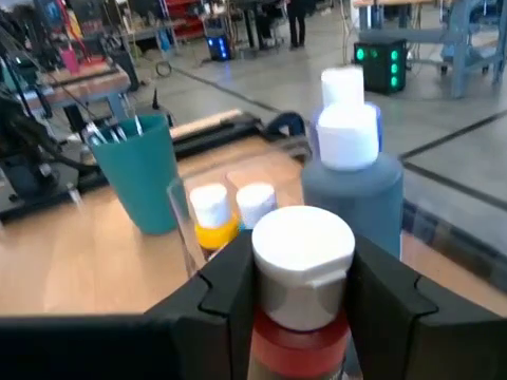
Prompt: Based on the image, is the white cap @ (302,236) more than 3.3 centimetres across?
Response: No

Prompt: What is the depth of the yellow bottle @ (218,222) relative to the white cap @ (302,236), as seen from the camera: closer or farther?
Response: Farther

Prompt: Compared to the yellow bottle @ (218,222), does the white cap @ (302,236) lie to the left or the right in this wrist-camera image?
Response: Right

